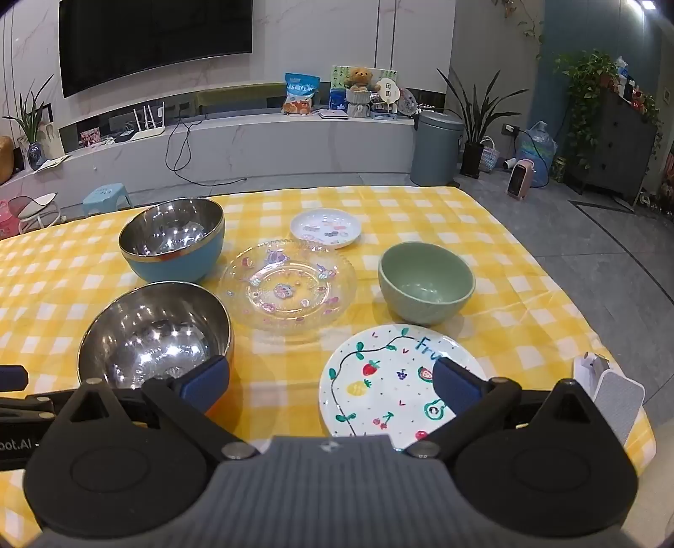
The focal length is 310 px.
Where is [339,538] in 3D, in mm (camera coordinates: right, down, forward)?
(1, 38, 36)

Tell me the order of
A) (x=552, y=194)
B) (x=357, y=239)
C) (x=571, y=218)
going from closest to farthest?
(x=357, y=239)
(x=571, y=218)
(x=552, y=194)

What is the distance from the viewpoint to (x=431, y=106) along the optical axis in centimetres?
166.0

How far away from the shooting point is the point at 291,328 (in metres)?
0.298

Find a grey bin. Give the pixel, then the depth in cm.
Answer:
(436,147), 142.7 cm

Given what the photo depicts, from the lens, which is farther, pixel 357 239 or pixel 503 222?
pixel 503 222

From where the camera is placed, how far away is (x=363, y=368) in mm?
261

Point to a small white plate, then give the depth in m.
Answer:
(325, 227), 0.436 m

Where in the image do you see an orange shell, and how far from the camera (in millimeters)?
[154, 337], 228 millimeters

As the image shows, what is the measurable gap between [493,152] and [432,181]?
713mm

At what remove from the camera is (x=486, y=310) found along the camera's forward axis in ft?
1.065

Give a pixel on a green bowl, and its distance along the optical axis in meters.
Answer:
(426, 282), 0.330 meters

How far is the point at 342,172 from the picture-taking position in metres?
1.657

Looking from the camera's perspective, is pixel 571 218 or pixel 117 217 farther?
pixel 571 218

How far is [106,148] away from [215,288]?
1.625 meters

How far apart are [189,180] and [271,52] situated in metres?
0.843

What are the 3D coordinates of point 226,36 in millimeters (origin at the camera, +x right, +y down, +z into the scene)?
(-546, -1277, 1192)

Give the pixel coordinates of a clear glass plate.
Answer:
(289, 286)

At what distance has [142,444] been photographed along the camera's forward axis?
5.2 cm

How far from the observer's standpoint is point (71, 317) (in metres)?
0.287

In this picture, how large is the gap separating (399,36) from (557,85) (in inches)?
52.10

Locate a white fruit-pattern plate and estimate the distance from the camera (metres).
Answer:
[388, 384], 0.249 metres

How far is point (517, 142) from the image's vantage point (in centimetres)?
185.0
